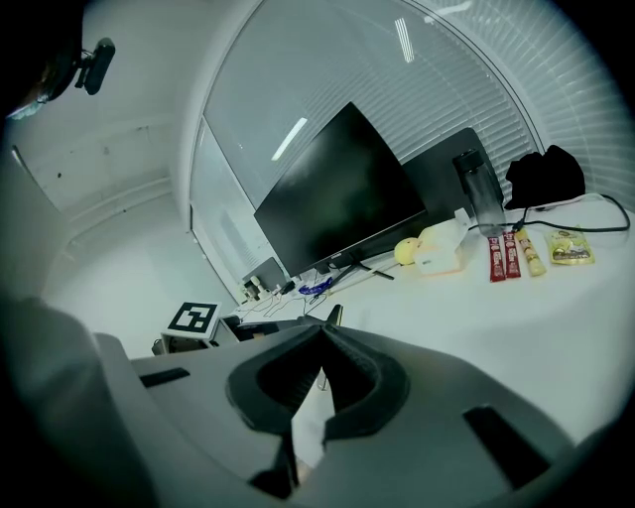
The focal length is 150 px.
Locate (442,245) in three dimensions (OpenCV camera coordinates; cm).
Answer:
(23.2, -1.3, 23.8)

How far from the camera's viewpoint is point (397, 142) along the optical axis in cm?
38.7

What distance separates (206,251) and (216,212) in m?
1.41

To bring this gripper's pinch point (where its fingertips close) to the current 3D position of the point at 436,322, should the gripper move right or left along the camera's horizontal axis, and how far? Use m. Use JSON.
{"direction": "right", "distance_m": 0.188}

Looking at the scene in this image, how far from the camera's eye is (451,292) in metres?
0.21

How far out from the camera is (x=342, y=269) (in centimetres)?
65.1

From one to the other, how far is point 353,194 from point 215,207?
5.010 ft

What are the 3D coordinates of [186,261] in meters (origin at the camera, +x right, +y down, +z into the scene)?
(-2.411, 0.166, 2.191)

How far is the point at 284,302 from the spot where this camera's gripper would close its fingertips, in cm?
72.4

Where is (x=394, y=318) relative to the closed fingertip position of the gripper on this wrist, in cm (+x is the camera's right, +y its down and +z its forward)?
(14.8, 7.3, 14.6)

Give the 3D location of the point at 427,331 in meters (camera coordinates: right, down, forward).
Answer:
(0.163, 0.121, 0.184)

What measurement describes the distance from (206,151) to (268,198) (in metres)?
1.15

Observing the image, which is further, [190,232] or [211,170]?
[190,232]

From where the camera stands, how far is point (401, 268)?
39.4 cm

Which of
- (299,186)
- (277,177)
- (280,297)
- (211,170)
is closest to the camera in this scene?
(299,186)

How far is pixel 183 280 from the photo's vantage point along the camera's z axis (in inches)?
81.76

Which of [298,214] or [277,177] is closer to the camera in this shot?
[298,214]

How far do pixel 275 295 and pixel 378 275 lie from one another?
0.79 meters

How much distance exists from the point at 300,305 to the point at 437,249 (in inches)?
20.91

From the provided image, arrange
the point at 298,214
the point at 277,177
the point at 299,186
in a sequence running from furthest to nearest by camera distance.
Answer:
1. the point at 277,177
2. the point at 298,214
3. the point at 299,186

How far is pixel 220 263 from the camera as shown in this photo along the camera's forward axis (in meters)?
2.07

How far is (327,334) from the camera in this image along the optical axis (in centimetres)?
9.2

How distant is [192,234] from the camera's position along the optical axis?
2372 mm

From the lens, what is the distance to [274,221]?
624 mm

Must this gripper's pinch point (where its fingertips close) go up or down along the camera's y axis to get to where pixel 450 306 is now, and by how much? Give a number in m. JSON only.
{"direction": "down", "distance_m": 0.034}

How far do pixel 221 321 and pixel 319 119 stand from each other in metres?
0.70

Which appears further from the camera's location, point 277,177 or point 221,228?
point 221,228
